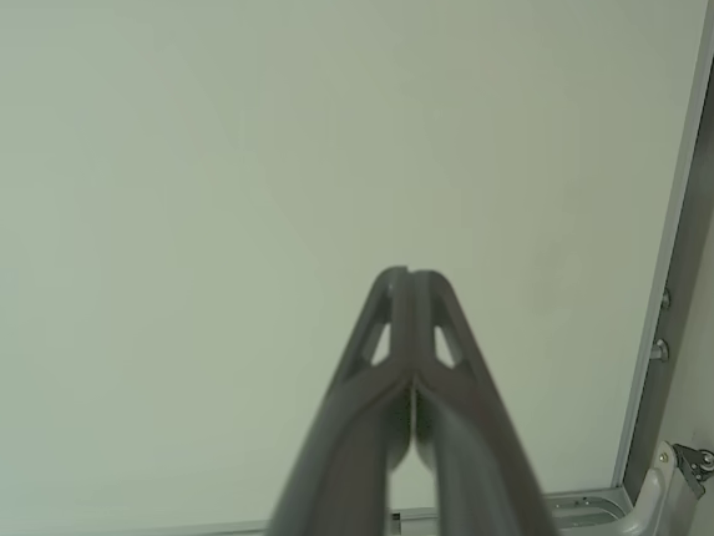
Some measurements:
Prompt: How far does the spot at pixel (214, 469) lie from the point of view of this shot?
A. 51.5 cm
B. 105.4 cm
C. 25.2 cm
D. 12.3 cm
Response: B

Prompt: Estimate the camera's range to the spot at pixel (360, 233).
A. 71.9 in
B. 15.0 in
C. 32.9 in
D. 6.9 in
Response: C

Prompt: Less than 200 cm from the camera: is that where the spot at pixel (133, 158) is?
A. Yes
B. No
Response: A

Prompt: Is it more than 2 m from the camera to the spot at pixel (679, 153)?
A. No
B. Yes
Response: A

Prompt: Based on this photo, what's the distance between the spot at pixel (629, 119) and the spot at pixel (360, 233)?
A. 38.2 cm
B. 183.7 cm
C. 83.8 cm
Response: A

